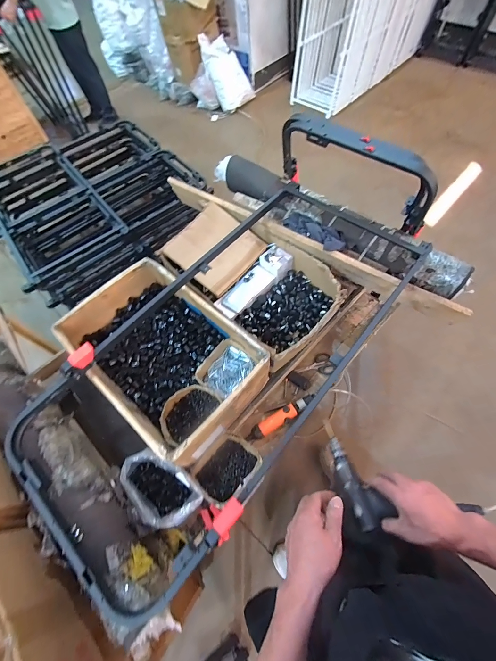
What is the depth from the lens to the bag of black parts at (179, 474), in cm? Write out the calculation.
Opposite edges: (126, 458), (187, 519)
Actual size parallel to the image plane ≈ 21.0 cm
Size in the image = √((187 - 126)² + (519 - 458)²) = 86 px
Focal length ≈ 280 px
Distance = focal length × actual size / size in the image = 280 × 21.0 / 86 = 68.4 cm
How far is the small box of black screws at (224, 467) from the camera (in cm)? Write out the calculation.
Opposite edges: (250, 444), (206, 500)
Actual size parallel to the image plane ≈ 18.4 cm
Size in the image = √((250 - 206)² + (500 - 444)²) = 71 px
Distance = focal length × actual size / size in the image = 280 × 18.4 / 71 = 72.6 cm
